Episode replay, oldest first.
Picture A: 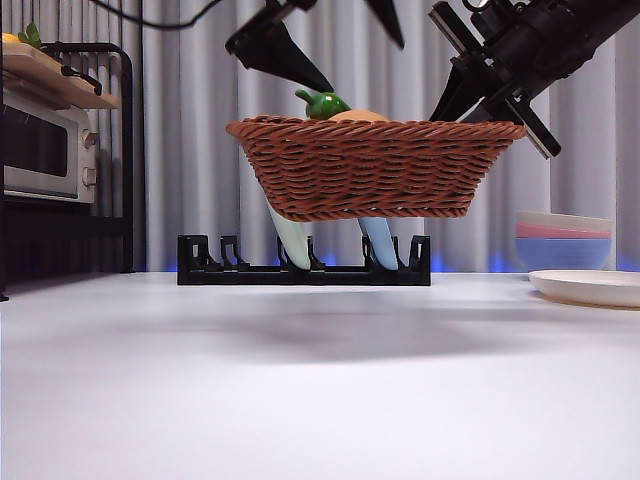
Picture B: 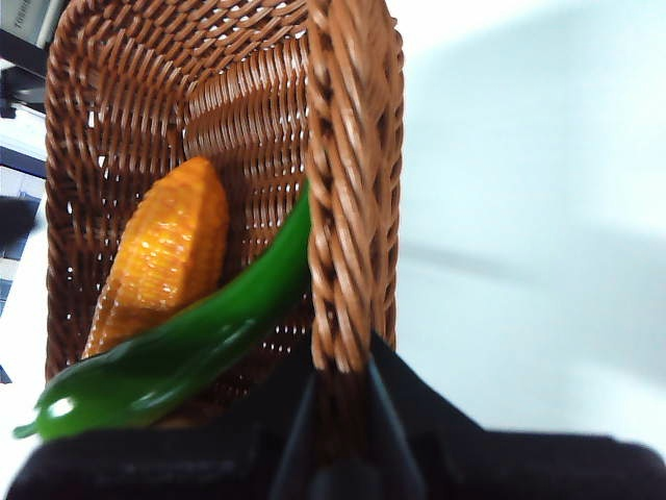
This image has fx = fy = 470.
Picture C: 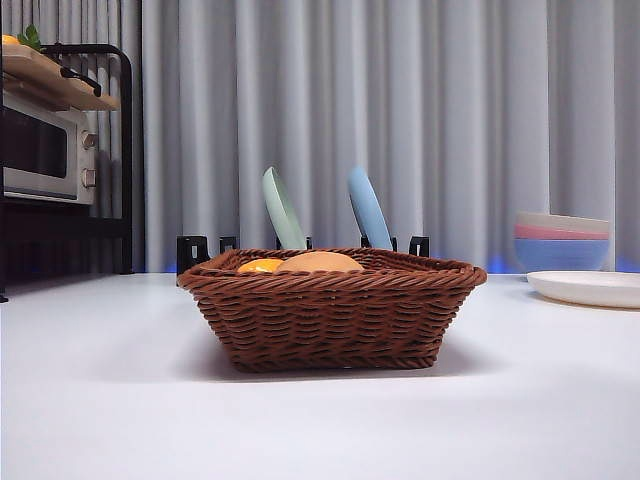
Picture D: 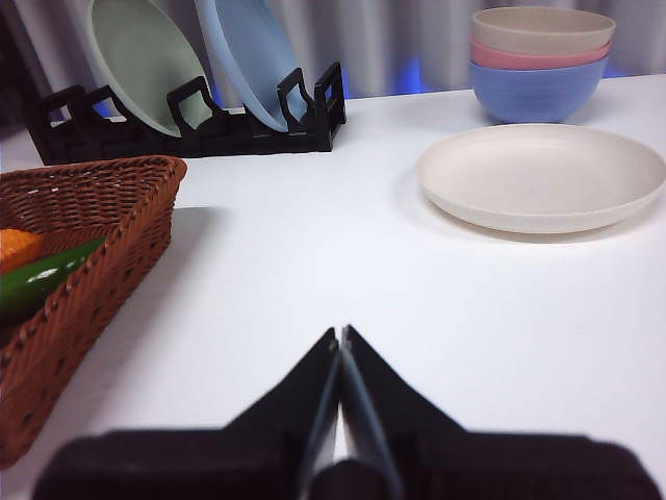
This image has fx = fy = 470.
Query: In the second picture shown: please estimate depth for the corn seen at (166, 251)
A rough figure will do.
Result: The camera sees the corn seen at (166, 251) at a depth of 0.19 metres.
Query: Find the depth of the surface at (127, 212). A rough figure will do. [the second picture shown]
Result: The camera is separated from the surface at (127, 212) by 0.24 metres.
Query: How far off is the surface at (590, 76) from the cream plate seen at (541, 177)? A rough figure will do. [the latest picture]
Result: distance from the cream plate seen at (541, 177) to the surface at (590, 76) is roughly 0.15 metres
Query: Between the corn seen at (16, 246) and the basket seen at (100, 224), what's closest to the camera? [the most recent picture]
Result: Checking the corn seen at (16, 246) against the basket seen at (100, 224), the one with less depth is the corn.
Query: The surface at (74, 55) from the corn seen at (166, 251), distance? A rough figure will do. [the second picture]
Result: The distance from the surface at (74, 55) to the corn seen at (166, 251) is 0.11 metres.
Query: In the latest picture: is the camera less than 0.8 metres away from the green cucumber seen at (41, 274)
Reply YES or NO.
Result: YES
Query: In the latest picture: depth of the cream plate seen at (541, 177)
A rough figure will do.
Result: In camera coordinates, the cream plate seen at (541, 177) has a depth of 0.43 metres.
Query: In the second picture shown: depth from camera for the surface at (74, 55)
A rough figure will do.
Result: The range from the camera to the surface at (74, 55) is 0.23 metres.
